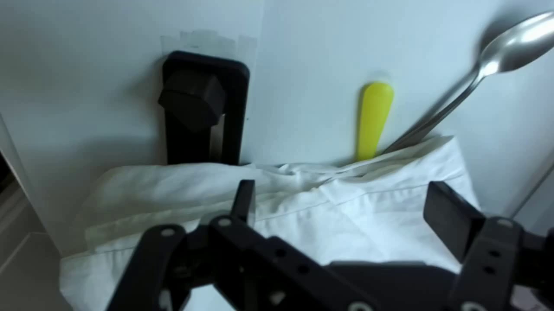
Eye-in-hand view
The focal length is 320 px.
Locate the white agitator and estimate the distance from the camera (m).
I don't see the white agitator anywhere in the frame.
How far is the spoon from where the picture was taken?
0.212 metres or so.
